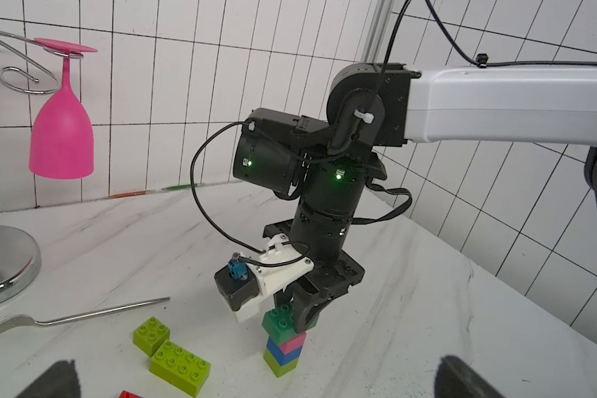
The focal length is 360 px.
How far must the arm move sideways so the gripper is aligned with the metal fork? In inches, please. A rough figure will do. Format: JSON Positive means right.
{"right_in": -11}
How much further along its pointing direction must the tool tip go to reach the level of the metal fork? In inches, please. A rough figure will do. Format: JSON
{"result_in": 10}
